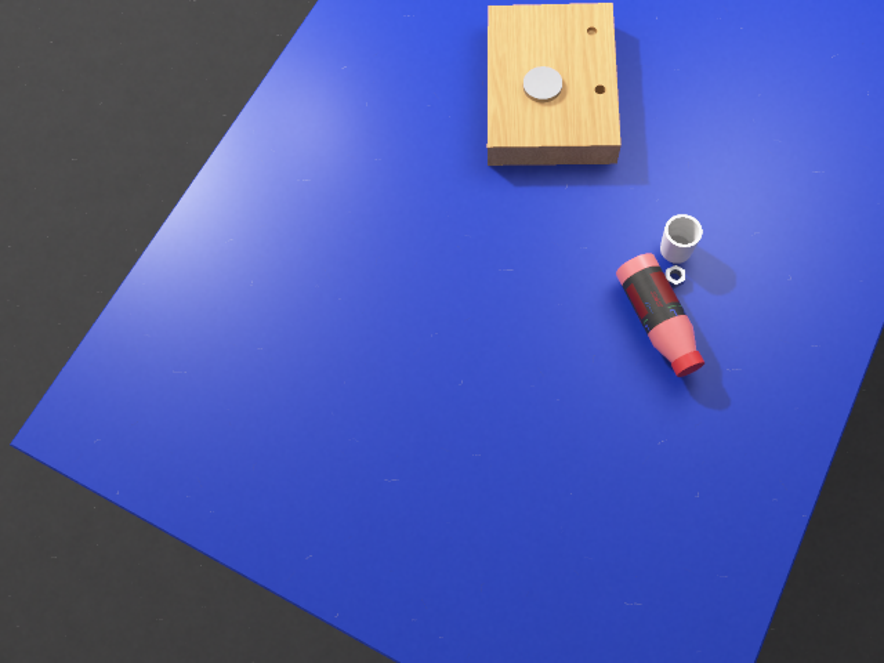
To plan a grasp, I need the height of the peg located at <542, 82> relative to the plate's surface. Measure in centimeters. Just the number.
0.7
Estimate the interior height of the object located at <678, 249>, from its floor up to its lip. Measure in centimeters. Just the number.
3.8
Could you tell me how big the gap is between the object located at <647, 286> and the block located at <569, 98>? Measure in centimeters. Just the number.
13.0
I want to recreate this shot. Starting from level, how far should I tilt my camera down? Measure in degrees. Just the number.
68
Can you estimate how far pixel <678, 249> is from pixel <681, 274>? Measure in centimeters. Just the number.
3.1
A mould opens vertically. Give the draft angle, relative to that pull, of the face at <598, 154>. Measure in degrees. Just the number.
0
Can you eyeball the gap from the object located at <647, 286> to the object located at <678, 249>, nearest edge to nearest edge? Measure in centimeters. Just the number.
1.7
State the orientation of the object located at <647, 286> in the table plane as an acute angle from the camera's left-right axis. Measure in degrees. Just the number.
68
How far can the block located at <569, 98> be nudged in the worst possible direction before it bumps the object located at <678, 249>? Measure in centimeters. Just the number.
10.2
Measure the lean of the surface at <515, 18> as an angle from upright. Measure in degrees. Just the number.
90
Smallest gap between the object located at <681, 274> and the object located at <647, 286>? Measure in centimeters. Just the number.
0.7
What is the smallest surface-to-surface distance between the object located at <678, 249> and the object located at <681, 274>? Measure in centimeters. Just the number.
0.7
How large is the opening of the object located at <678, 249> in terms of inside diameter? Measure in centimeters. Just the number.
3.2
